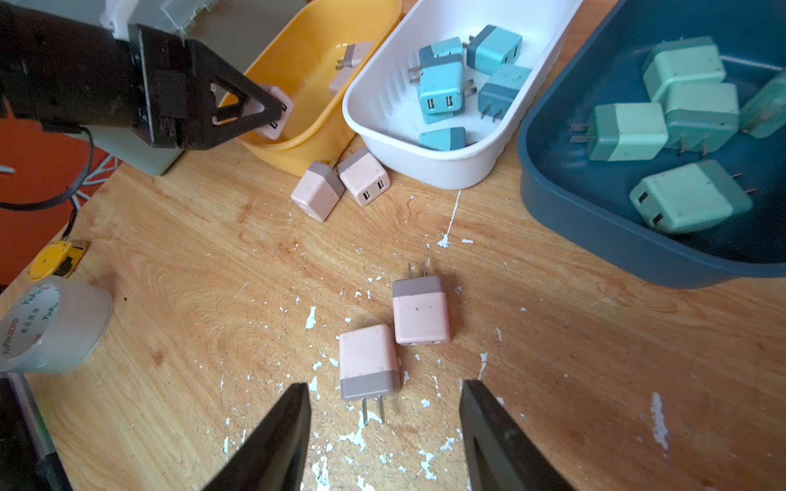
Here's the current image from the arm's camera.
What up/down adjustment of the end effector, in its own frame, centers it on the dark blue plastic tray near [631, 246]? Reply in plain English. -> The dark blue plastic tray near [631, 246] is 0.8 centimeters up.
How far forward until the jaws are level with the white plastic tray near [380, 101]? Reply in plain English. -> 28.7 centimeters more.
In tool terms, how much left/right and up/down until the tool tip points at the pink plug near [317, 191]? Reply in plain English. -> The offset is 6.9 centimeters to the left and 0.4 centimeters up.
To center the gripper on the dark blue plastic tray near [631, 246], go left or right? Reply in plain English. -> I'm going with right.
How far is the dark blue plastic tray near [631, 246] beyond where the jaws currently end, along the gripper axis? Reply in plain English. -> 8.8 centimeters forward.
